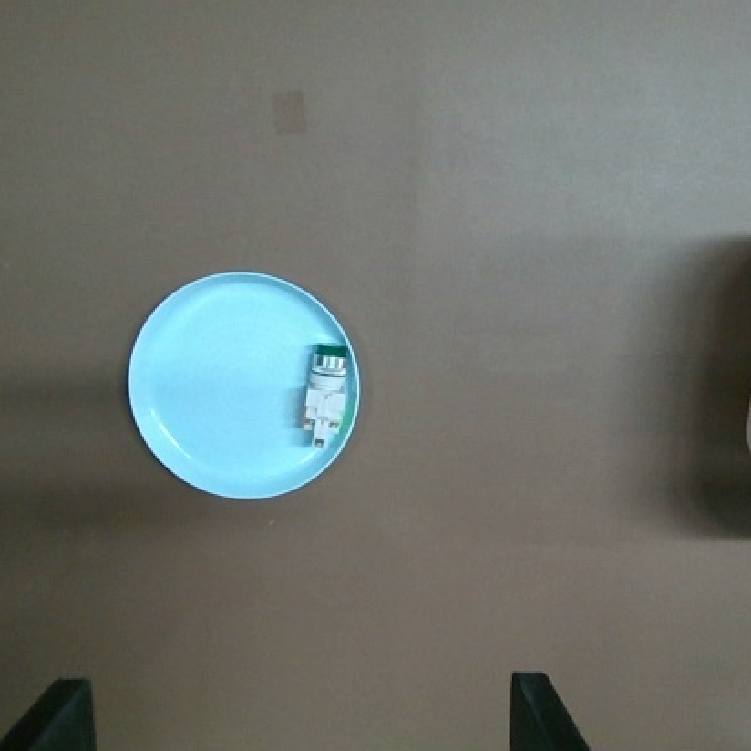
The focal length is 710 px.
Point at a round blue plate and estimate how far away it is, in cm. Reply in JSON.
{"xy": [221, 361], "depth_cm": 57.5}
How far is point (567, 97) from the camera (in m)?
0.531
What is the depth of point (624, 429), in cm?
59.2
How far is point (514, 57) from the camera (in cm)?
52.4
